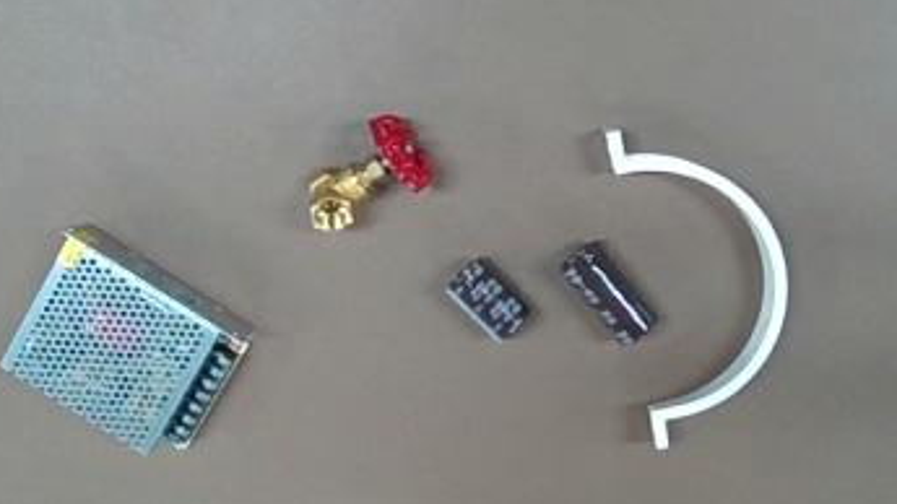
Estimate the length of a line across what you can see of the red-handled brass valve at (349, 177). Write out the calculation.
Actual size ≈ 7.2 cm
Edges: (311, 197), (418, 144)
Size in pixels = √((418 - 311)² + (197 - 144)²) = 119 px
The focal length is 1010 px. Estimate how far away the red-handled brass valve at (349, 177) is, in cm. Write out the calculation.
Distance = focal length · actual size / size in pixels = 1010 · 7.2 / 119 = 61.1 cm
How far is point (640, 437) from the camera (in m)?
0.646
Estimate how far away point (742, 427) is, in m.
0.640
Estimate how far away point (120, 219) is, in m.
0.646
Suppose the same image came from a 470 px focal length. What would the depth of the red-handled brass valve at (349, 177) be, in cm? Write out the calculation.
Distance = focal length · actual size / size in pixels = 470 · 7.2 / 119 = 28.4 cm
